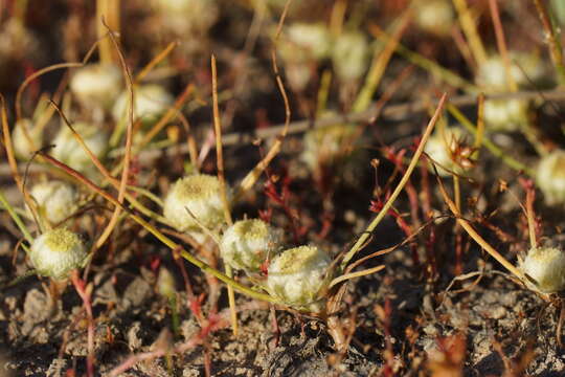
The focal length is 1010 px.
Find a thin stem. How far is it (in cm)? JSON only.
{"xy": [398, 187], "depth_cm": 11.9}
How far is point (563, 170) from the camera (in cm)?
14.2
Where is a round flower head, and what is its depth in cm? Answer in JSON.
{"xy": [518, 71], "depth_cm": 16.0}
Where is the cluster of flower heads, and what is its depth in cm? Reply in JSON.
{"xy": [248, 243], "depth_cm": 12.2}
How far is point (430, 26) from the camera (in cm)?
18.6
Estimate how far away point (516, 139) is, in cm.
16.6
